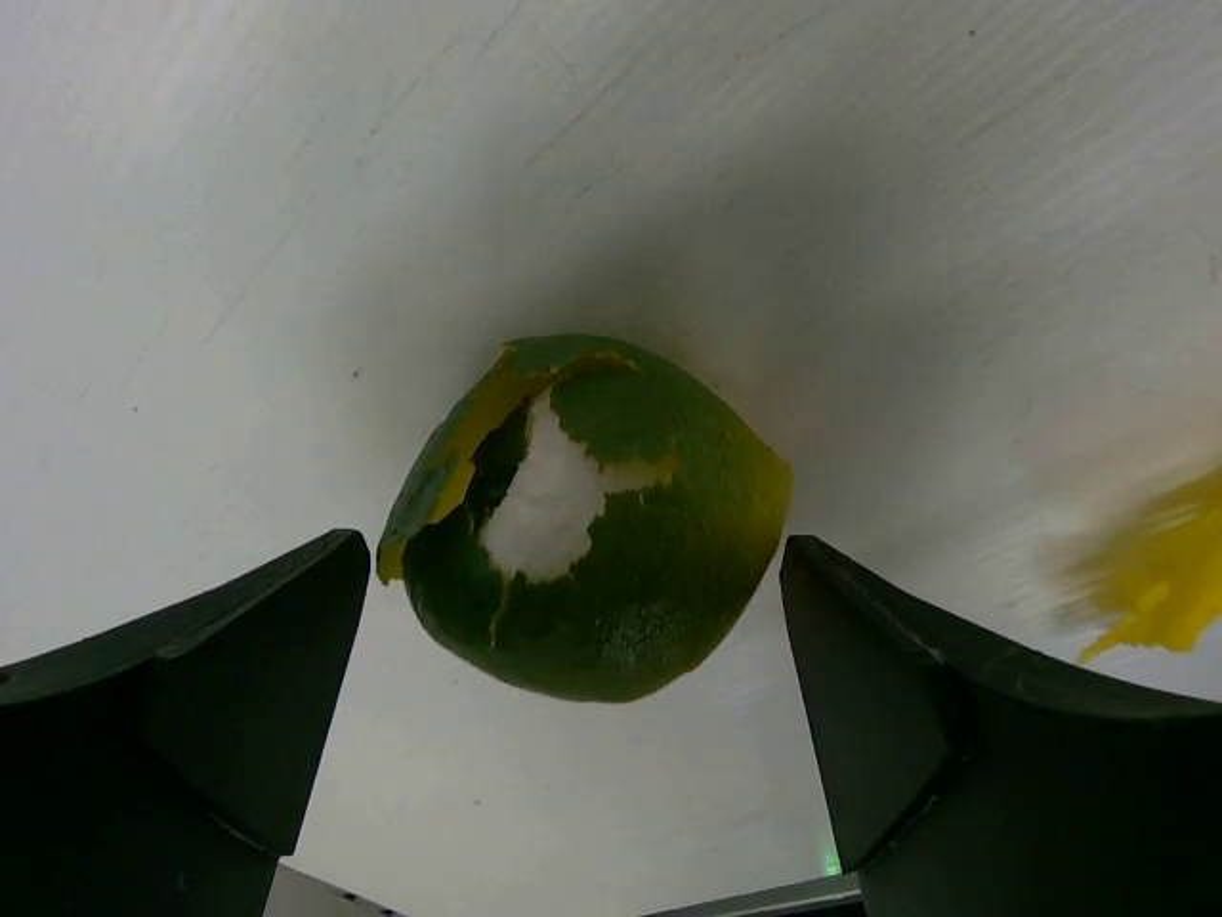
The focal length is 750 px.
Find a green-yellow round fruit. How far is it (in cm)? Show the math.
Position in the image: (604, 619)
Edges: (493, 674), (680, 370)
Apparent size = sqrt((680 - 493)^2 + (674 - 370)^2) = 357 px
Physical size: about 6.3 cm
Depth = focal length * physical size / apparent size = 750 * 6.3 / 357 = 13.2 cm
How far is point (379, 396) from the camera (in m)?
0.171
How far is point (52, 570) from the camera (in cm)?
23.1
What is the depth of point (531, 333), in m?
0.155
